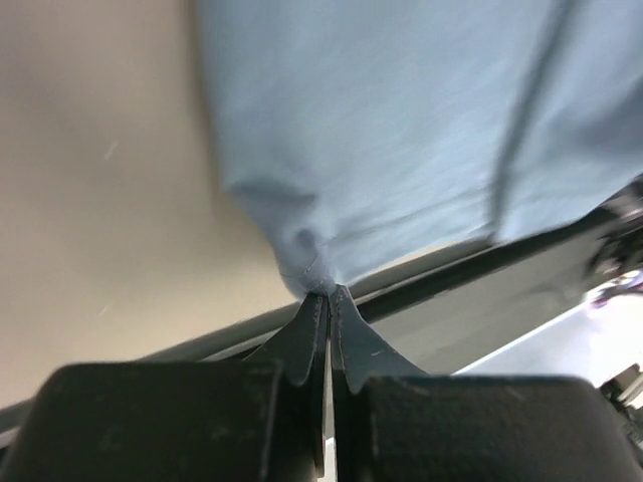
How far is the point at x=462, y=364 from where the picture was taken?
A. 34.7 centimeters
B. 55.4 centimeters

A

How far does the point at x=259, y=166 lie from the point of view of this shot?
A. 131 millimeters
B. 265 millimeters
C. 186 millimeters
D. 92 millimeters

A

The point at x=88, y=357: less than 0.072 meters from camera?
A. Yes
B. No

B

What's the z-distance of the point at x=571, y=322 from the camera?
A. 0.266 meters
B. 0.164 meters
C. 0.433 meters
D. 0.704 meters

C

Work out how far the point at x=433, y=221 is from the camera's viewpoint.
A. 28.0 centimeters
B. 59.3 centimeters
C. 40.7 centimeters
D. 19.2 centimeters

D

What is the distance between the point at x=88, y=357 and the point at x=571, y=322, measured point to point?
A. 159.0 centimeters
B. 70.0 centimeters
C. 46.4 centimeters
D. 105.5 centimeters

C

